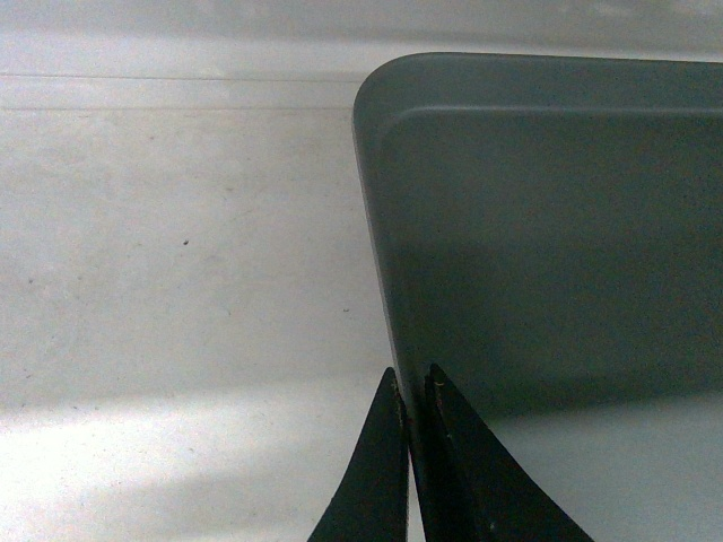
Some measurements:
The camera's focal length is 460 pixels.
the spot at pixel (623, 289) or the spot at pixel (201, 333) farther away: the spot at pixel (201, 333)
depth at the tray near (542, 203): 141 mm
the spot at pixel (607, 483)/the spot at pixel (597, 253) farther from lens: the spot at pixel (597, 253)
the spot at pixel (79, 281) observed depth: 224 mm
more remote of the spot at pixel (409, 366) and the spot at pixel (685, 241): the spot at pixel (685, 241)
